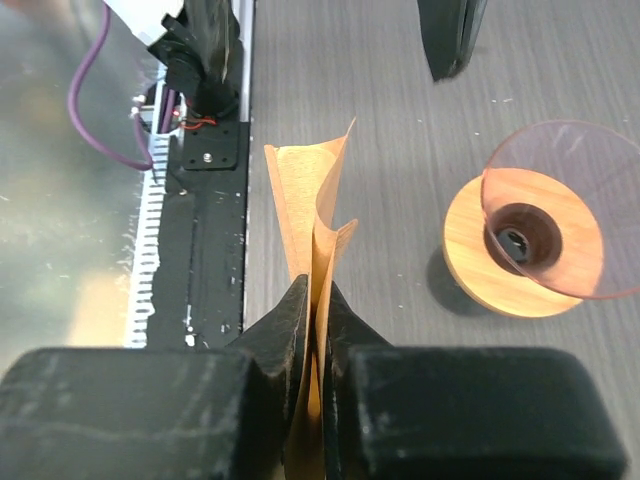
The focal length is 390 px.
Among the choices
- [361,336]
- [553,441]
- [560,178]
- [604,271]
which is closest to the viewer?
[553,441]

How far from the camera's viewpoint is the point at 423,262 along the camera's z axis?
17.30 inches

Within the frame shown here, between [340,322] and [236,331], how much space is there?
0.35 metres

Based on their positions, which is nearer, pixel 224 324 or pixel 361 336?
pixel 361 336

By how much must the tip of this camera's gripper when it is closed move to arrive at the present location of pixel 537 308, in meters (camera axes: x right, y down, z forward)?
(0.159, 0.032, 0.132)

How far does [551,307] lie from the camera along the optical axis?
28.1 centimetres

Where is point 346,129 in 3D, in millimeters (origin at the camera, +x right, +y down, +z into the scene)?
(32, -139, 496)

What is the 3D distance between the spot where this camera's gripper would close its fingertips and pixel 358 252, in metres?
0.30

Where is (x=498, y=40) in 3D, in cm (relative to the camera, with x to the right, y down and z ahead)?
(24.1, -27.2, 52.9)

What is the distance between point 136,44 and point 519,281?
580 millimetres

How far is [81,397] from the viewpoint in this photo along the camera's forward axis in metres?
0.03

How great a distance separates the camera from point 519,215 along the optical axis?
0.31 m

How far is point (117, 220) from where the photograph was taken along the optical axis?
1.540 ft

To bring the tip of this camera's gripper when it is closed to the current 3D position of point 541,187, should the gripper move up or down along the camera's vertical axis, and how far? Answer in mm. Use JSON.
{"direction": "up", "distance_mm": 59}

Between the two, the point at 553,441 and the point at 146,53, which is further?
the point at 146,53

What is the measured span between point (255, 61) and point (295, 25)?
82 mm

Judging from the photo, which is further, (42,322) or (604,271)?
(42,322)

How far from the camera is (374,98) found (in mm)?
509

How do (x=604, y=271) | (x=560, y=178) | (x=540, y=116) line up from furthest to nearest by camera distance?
(x=540, y=116) > (x=560, y=178) > (x=604, y=271)

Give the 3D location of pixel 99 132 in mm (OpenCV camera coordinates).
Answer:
(-292, -141, 510)

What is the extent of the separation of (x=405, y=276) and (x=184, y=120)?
0.34m

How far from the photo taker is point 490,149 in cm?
47.9

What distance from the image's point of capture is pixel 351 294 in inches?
16.99

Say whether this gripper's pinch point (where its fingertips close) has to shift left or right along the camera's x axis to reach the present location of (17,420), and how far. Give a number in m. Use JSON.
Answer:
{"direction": "left", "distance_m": 0.021}

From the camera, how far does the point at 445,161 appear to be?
477 millimetres

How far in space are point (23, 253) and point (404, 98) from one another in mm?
506

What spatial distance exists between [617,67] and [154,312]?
65.4 cm
